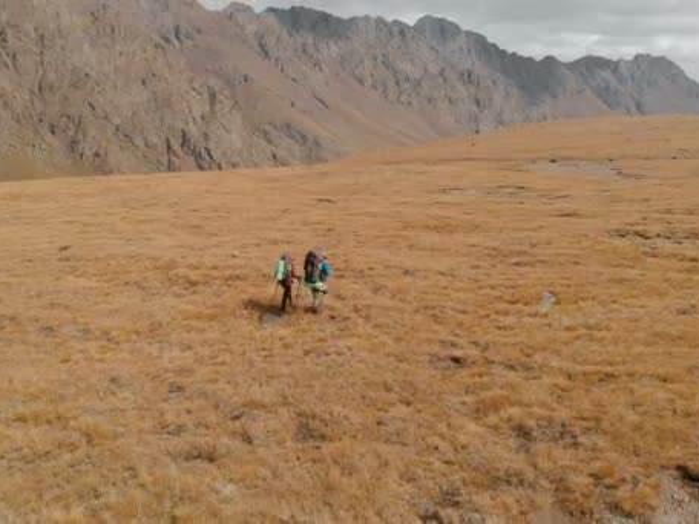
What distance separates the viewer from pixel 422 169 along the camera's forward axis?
73.4 m

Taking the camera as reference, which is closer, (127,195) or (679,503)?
(679,503)

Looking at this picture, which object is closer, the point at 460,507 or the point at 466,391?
the point at 460,507

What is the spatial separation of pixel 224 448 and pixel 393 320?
9.85 metres

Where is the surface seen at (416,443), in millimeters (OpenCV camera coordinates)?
(1717, 4712, 15794)

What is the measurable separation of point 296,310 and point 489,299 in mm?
8146

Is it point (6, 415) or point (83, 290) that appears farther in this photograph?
point (83, 290)

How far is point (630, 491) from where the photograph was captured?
45.7ft

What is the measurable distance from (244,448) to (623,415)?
1012cm

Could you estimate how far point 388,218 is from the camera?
1741 inches

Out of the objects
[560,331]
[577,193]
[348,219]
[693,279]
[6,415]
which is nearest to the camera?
[6,415]

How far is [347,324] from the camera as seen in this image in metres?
23.6

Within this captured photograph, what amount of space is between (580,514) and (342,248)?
2301 cm

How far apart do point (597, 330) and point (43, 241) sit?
32.6 meters

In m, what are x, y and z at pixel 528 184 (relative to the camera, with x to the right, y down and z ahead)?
(16.79, -7.31, 58.04)

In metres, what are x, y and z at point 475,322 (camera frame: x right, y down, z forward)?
(4.81, 2.31, 23.37)

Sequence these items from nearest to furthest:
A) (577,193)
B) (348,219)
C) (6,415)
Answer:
(6,415)
(348,219)
(577,193)

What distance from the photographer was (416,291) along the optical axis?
27.1 metres

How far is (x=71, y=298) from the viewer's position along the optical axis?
2684 centimetres

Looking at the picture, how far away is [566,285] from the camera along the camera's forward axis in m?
27.1

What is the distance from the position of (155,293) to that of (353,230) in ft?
52.2

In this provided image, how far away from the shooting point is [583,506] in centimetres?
1360

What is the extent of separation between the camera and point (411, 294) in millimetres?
26711
